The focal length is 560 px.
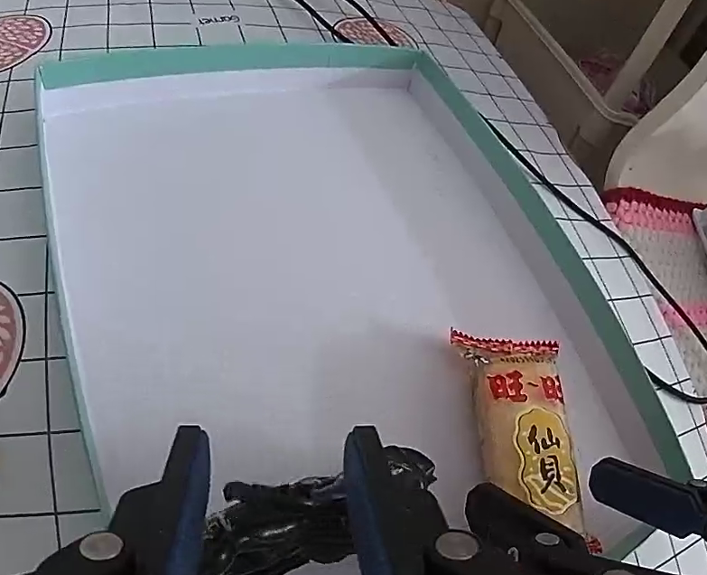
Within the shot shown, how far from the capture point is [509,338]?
0.26 metres

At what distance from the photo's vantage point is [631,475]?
0.19m

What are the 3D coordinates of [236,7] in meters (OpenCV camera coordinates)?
(-0.077, -0.199, 0.352)

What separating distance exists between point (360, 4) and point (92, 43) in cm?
21.8

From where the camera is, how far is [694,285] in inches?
14.35

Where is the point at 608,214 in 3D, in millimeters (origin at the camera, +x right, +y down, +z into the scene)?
(177, -50, 352)

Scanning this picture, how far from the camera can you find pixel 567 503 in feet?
0.61

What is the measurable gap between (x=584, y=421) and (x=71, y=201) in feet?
0.84

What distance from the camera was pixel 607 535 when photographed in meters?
0.21

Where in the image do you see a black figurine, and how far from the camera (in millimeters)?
[284, 525], 134 millimeters

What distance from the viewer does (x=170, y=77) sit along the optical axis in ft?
0.87

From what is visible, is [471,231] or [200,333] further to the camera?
[471,231]

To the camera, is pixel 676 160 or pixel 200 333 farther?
pixel 676 160

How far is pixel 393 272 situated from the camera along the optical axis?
254mm

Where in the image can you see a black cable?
(591, 213)

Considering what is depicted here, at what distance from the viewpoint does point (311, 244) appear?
0.25m

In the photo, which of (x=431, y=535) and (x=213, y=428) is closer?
(x=431, y=535)

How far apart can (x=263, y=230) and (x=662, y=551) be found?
24.9cm

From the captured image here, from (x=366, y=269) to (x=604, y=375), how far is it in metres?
0.13
